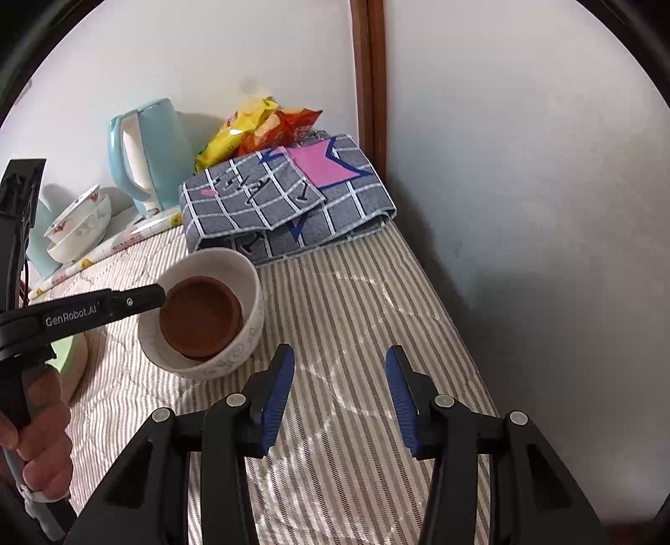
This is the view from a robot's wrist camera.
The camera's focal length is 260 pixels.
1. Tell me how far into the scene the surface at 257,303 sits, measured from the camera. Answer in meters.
Roughly 0.180 m
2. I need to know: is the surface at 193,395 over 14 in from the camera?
No
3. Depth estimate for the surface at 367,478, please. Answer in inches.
Roughly 5.9 in
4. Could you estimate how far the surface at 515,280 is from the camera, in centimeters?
Roughly 26.5 cm
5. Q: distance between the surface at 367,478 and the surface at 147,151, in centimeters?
Roughly 49.4 cm
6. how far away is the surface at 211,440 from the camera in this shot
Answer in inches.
Roughly 2.2 in
